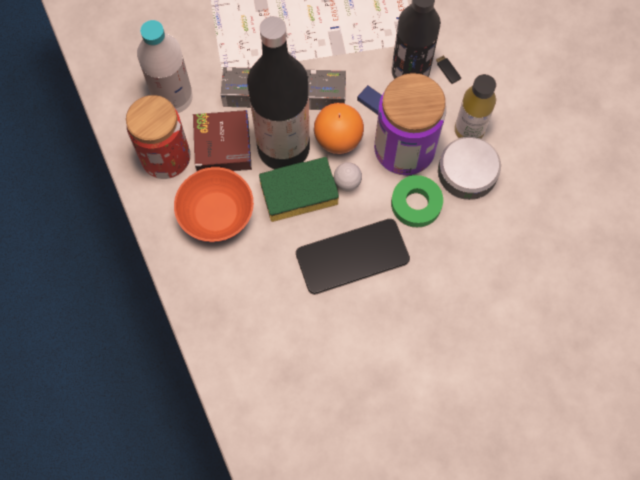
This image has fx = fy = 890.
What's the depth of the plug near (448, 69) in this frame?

About 131 centimeters

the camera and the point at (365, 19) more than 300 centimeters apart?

No

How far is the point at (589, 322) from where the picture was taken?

About 118 centimeters

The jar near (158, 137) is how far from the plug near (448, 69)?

About 45 centimeters

